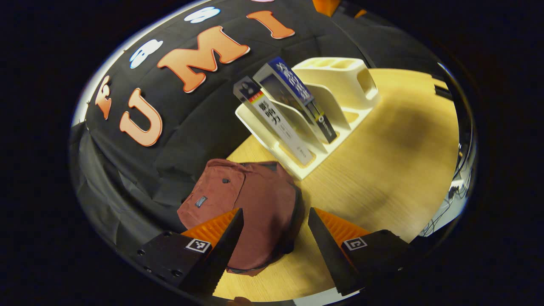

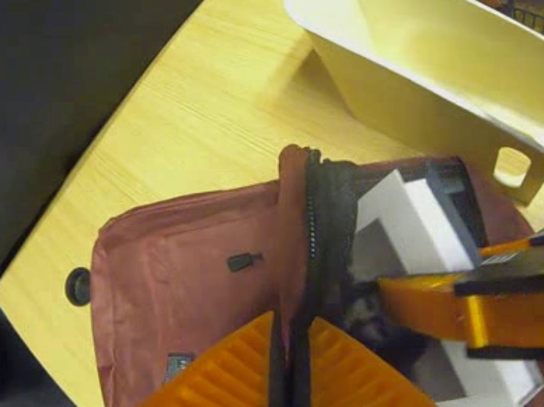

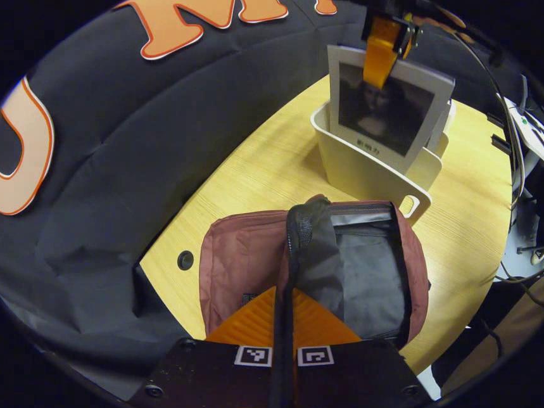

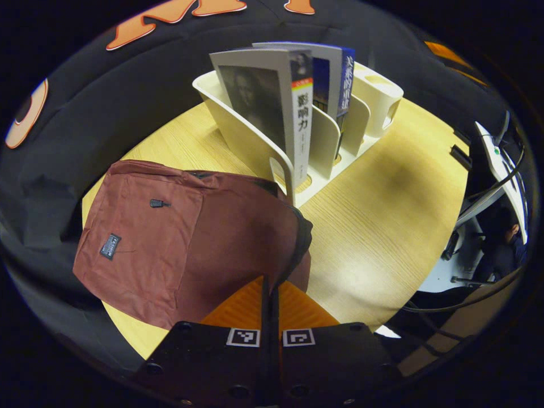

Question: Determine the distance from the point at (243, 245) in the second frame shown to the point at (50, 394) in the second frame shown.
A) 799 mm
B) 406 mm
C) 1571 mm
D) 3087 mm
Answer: B

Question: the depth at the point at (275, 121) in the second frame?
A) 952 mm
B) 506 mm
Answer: B

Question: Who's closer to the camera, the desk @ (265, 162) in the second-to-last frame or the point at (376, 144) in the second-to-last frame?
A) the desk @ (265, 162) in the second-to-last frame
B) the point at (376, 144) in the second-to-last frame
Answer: B

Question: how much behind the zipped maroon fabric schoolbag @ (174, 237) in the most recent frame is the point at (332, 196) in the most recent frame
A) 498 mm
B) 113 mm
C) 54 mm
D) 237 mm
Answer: C

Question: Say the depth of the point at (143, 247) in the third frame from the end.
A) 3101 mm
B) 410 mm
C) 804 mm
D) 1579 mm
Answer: B

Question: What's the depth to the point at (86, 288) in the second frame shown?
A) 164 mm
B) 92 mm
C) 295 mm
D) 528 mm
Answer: D

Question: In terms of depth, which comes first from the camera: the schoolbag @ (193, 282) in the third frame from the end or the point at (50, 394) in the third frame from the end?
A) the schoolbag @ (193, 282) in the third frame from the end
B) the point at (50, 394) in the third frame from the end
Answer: A

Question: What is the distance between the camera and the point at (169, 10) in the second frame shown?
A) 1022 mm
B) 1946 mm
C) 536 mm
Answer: C

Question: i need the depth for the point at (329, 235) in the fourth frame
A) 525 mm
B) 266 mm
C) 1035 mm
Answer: B

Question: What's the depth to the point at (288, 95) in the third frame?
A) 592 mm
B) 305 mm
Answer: A

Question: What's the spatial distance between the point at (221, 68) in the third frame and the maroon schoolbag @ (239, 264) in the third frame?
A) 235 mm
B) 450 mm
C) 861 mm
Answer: B

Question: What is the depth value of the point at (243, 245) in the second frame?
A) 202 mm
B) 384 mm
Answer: B

